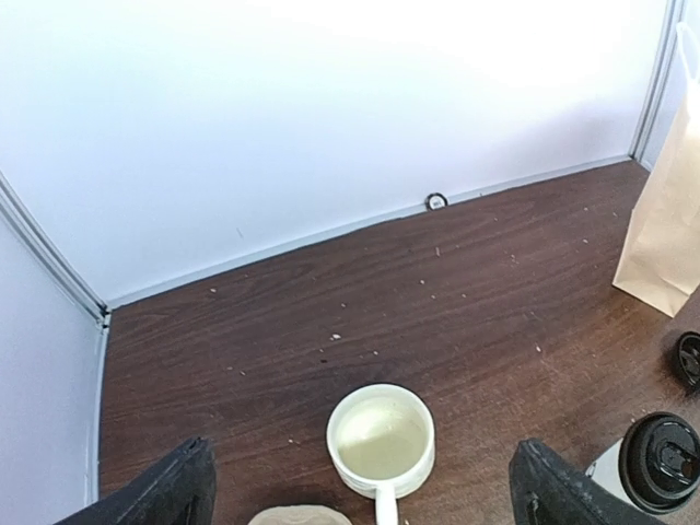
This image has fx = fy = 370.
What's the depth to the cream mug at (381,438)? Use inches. 14.0 inches
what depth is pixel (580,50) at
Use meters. 0.476 meters
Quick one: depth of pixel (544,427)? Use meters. 0.344 meters
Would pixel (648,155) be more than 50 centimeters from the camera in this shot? yes
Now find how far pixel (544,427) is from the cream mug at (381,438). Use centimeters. 17.9 centimeters
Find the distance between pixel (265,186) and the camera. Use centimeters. 51.6 centimeters
